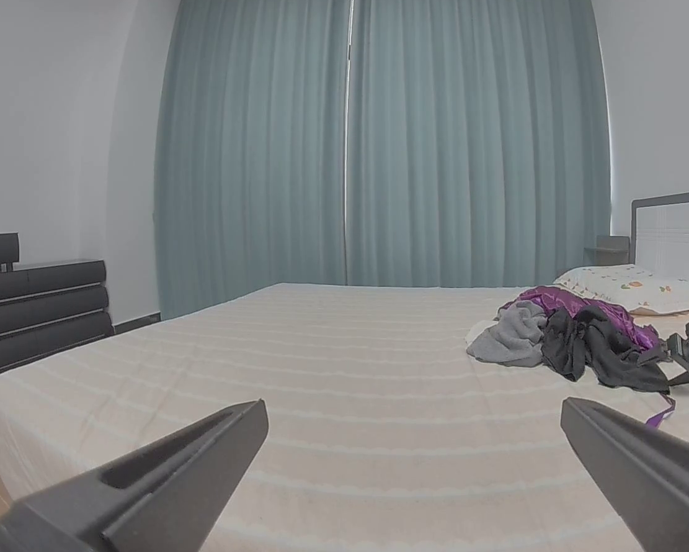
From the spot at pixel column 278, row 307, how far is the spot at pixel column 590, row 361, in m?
1.072
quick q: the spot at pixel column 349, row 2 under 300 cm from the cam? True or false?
true
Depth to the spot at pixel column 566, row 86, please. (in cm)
147.3
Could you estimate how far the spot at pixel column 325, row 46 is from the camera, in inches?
74.2
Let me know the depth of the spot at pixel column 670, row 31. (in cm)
69.0
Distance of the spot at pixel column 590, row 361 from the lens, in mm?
537
